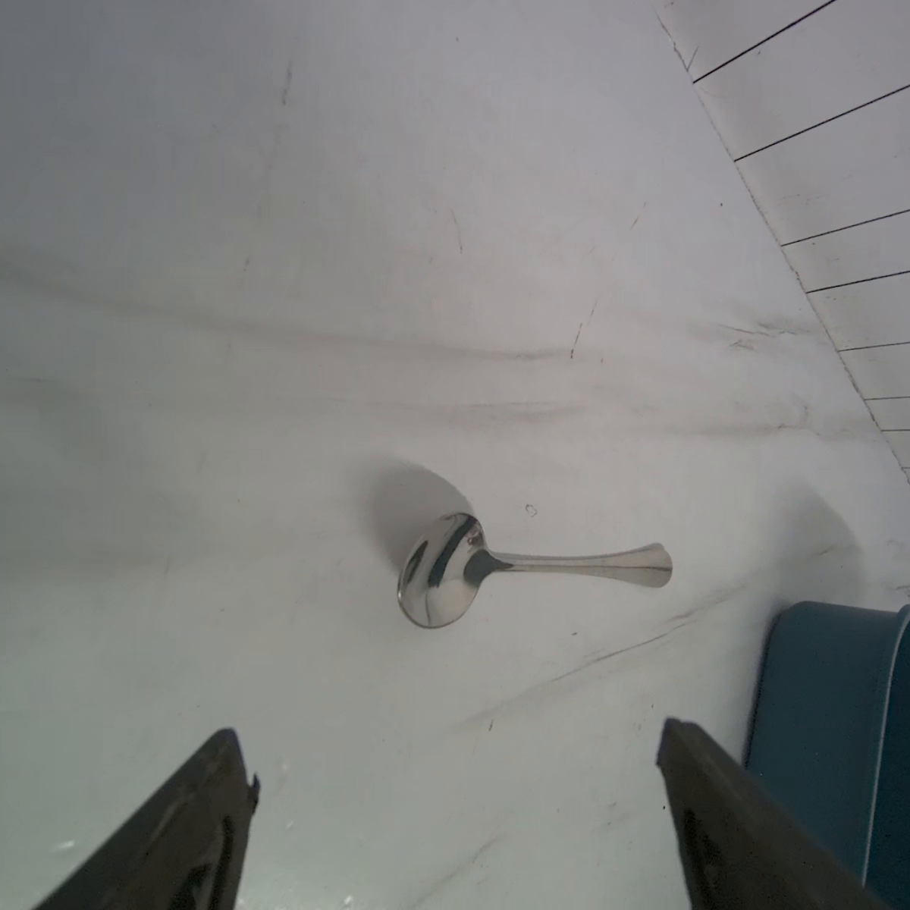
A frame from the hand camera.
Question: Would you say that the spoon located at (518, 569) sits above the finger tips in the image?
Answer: Yes.

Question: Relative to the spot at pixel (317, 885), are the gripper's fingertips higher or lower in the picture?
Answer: Higher.

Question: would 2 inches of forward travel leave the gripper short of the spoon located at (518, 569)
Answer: Yes.

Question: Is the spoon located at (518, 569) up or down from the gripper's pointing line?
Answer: Down.

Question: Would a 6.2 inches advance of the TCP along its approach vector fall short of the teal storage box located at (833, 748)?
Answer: No.

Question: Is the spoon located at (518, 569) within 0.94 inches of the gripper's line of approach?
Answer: No.

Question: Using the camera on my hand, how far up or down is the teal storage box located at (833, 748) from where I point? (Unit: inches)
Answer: 6.7 inches down.

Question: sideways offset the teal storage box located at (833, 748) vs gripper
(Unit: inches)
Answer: 8.3 inches to the right.

